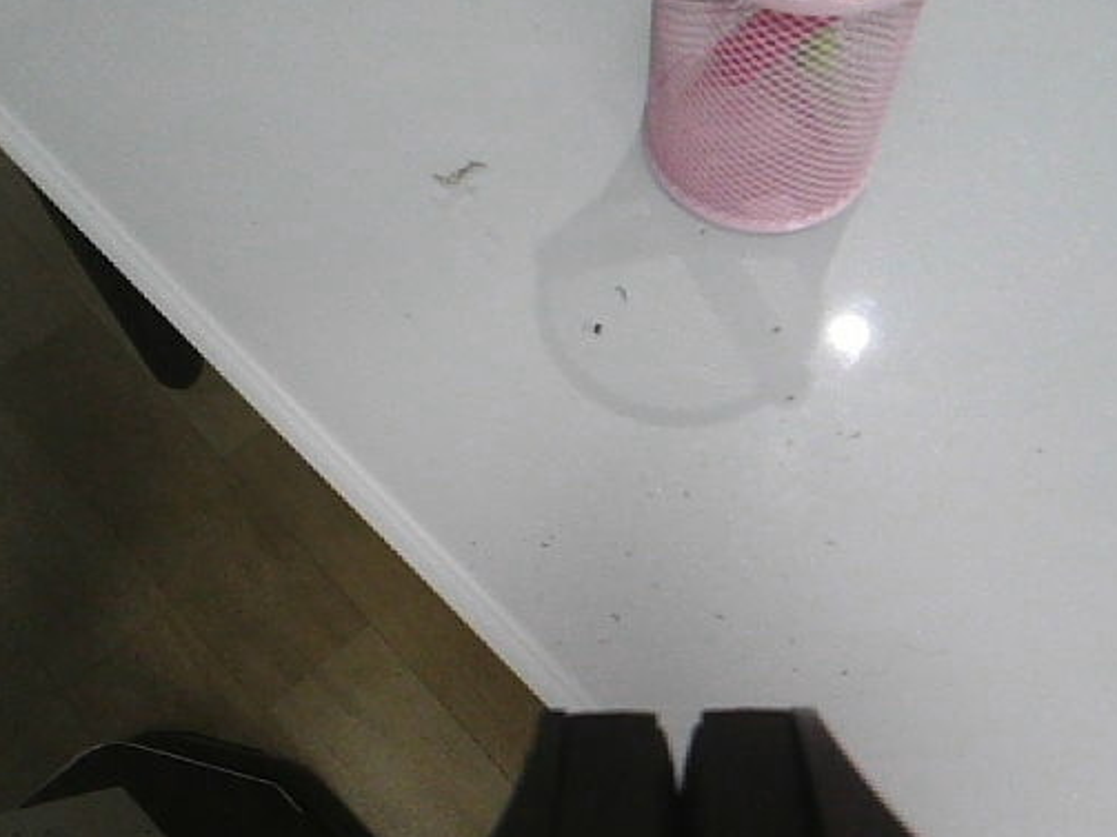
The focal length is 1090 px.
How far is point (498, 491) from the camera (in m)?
0.327
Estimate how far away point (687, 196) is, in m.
0.365
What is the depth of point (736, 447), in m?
0.337
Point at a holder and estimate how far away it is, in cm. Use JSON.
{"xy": [780, 105], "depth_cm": 31.2}
